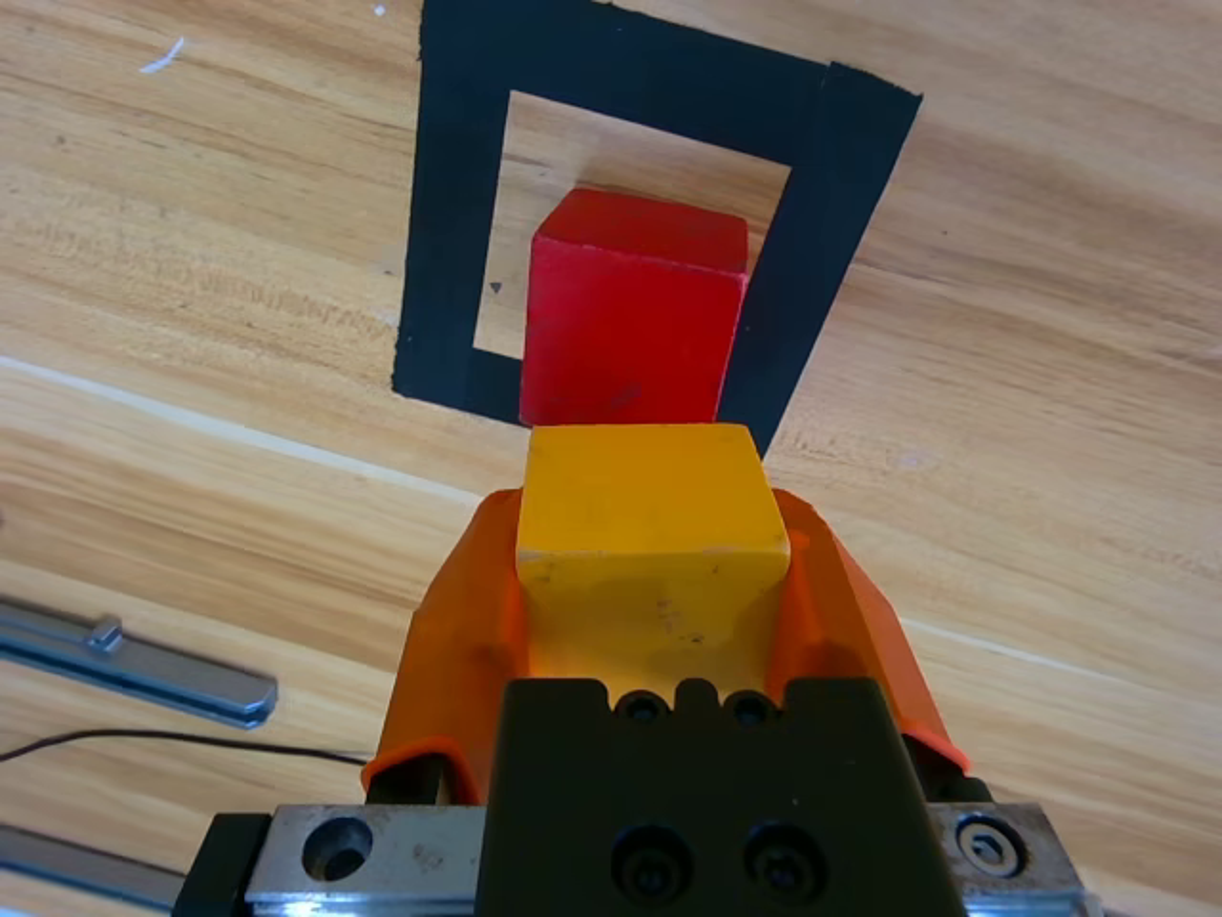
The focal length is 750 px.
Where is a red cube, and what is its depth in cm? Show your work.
Location: (631, 325)
Opposite edges: (528, 304), (739, 319)
Size in the image = sqrt((739 - 528)^2 + (319 - 304)^2) = 212 px
Real size: about 4.0 cm
Distance from the camera = focal length * real size / size in the image = 750 * 4.0 / 212 = 14.2 cm
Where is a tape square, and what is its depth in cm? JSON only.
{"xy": [449, 230], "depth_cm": 17.8}
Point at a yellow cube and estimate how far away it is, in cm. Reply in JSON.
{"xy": [650, 526], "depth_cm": 11.6}
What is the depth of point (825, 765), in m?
0.073
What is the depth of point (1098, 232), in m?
0.156
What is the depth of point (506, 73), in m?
0.157
